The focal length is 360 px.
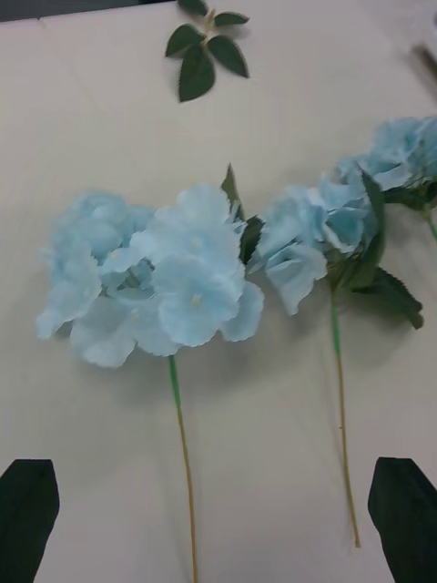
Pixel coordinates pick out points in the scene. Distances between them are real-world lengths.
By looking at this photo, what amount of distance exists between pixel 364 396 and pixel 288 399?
80mm

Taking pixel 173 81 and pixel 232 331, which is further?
pixel 173 81

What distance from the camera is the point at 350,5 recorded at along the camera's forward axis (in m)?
0.528

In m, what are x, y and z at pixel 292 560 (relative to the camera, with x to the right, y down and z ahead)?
(0.057, 0.203, 0.266)

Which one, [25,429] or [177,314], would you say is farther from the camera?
[25,429]

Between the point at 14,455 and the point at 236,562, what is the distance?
0.564 ft

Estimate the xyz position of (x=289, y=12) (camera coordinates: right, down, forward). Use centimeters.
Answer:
(9.7, -37.5, 47.3)

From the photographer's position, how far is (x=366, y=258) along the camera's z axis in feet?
0.952

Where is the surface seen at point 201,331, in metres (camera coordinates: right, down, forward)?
(-0.008, 0.021, 0.192)

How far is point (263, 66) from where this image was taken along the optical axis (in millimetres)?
424

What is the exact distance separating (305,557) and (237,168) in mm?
345

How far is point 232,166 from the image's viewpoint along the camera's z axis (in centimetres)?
36.2

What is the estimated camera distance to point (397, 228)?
413 mm

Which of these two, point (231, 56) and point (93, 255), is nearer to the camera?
point (93, 255)

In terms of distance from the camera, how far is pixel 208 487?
0.862 feet

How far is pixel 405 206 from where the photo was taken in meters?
0.430

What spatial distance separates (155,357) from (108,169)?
6.73 inches

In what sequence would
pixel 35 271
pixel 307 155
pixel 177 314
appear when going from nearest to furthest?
pixel 177 314, pixel 35 271, pixel 307 155

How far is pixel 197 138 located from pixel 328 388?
0.895 feet

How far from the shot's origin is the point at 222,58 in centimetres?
39.9

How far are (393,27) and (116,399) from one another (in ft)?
2.181

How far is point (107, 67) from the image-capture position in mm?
350

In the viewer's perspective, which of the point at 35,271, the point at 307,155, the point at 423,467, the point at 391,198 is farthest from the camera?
the point at 307,155
